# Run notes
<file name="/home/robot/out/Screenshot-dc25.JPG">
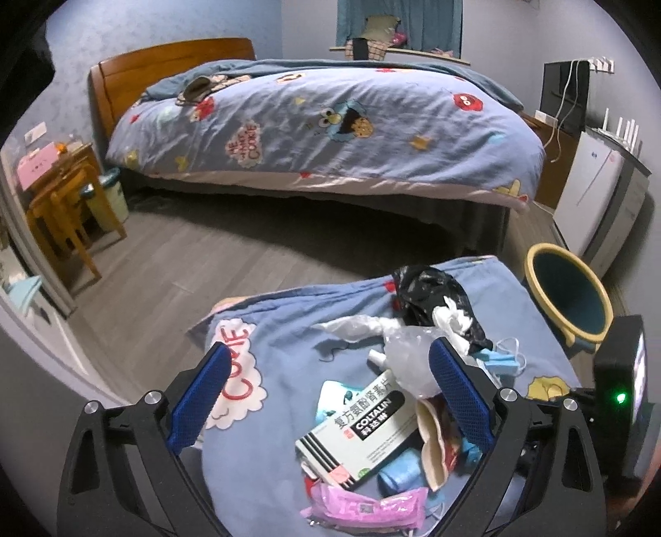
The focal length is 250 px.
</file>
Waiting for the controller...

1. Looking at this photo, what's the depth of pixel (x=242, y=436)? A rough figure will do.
23 cm
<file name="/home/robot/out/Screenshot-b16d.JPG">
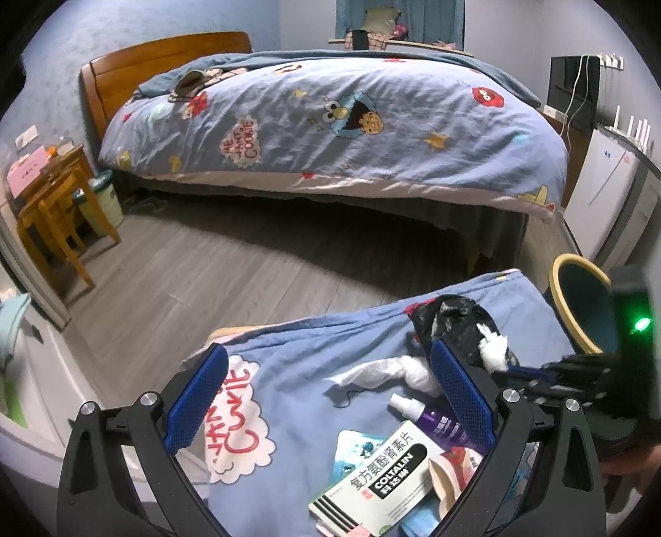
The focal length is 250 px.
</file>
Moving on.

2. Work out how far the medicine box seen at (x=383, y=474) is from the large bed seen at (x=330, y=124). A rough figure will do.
65 cm
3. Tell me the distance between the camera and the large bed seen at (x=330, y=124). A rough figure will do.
53 cm
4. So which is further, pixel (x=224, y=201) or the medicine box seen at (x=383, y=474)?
pixel (x=224, y=201)
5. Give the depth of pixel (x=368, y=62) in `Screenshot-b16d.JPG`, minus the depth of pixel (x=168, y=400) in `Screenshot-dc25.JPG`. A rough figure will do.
44 cm
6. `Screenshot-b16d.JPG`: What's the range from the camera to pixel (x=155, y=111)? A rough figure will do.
74 cm
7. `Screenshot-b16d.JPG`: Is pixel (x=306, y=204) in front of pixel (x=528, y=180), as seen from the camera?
no
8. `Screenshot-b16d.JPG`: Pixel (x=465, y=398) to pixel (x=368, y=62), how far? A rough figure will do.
75 cm
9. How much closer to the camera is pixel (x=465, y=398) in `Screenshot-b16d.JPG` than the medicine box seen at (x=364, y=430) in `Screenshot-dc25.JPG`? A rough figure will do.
14 cm
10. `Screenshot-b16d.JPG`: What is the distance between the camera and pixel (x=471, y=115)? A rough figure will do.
39 cm
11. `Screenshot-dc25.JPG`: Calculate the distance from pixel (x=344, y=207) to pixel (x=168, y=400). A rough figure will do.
95 cm
